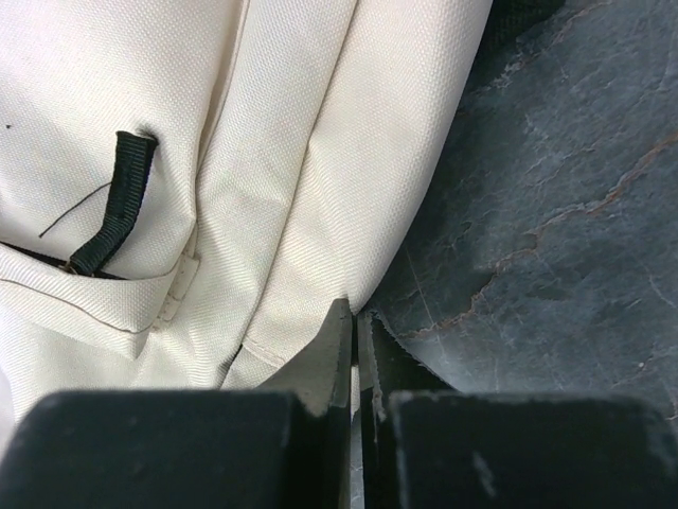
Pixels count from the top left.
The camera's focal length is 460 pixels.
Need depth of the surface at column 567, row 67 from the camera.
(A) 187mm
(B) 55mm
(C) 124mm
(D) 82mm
C

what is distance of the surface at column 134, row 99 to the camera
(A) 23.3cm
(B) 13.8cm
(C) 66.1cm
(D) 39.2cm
B

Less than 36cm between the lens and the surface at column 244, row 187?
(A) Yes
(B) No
A

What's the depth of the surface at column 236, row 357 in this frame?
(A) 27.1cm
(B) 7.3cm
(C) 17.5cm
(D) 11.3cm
C

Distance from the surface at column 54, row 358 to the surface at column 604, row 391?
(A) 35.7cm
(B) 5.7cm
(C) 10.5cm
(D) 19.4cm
D

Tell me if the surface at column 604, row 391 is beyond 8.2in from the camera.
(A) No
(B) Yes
A

